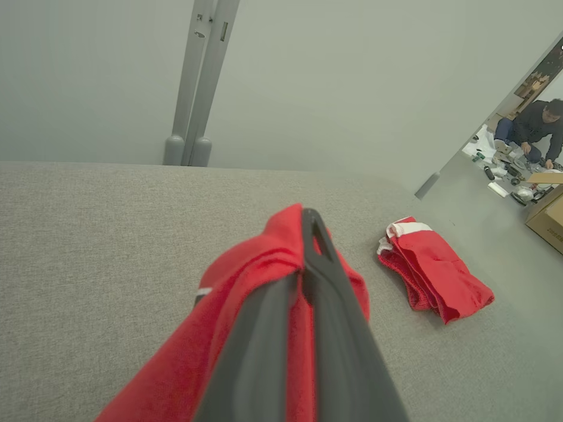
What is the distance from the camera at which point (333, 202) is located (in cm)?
49.7

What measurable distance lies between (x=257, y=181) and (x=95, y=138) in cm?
39.1

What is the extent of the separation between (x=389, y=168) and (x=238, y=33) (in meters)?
0.778

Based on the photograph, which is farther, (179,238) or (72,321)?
(179,238)

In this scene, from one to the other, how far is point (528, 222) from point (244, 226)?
301.7 centimetres

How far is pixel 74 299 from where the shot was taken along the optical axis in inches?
9.39

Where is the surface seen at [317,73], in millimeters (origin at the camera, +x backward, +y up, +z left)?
(-705, 340, -90)

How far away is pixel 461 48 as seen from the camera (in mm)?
823

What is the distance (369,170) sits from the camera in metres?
1.086

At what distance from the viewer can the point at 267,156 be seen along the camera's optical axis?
844 millimetres

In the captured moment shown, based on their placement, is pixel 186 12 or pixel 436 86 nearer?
pixel 186 12

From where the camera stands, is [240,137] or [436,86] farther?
[436,86]

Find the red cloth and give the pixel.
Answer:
[220, 318]

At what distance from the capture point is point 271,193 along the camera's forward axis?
449 millimetres

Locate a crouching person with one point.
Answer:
(534, 125)

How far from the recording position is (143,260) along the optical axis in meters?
0.286

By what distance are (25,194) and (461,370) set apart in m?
0.535

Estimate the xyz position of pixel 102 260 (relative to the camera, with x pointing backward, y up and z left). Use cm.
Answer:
(-27.1, -4.6, 16.6)

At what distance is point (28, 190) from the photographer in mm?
299
